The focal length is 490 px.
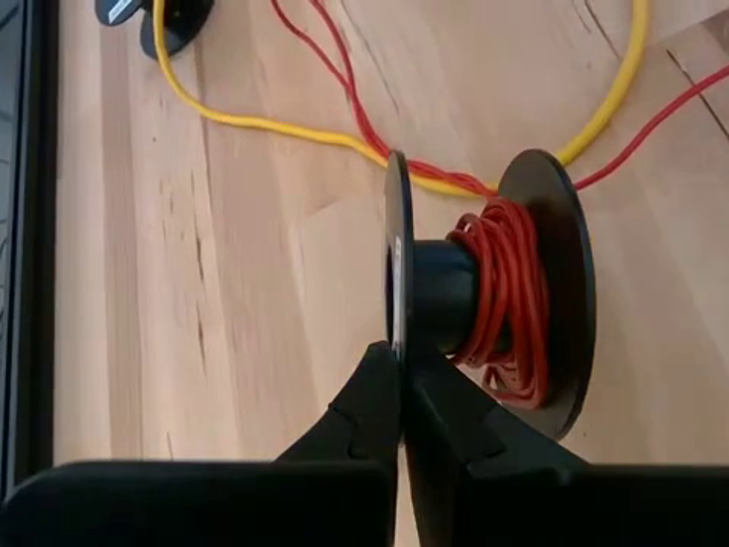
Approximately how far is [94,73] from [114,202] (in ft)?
0.376

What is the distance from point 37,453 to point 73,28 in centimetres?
31.0

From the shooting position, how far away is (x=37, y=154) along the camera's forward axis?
0.335m

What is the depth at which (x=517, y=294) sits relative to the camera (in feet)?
0.336

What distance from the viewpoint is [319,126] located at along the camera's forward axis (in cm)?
22.4

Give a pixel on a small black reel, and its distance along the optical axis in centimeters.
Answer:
(470, 297), 10.6 centimeters

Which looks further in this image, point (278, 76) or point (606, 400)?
point (278, 76)

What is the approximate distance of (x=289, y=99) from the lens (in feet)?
0.780

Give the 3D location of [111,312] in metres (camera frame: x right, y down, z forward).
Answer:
(-0.142, 0.022, 0.272)

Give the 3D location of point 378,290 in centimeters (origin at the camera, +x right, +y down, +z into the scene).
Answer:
(0.5, 0.7, 19.1)

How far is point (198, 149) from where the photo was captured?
10.42 inches

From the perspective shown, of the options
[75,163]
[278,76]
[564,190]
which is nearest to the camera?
[564,190]

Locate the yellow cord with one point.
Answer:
[263,123]

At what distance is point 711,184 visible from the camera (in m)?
0.144

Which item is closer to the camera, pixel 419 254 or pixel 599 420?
pixel 419 254

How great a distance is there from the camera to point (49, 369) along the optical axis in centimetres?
28.6

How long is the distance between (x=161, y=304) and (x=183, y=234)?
0.038m

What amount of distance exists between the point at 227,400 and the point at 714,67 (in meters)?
0.216

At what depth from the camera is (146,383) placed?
9.66 inches
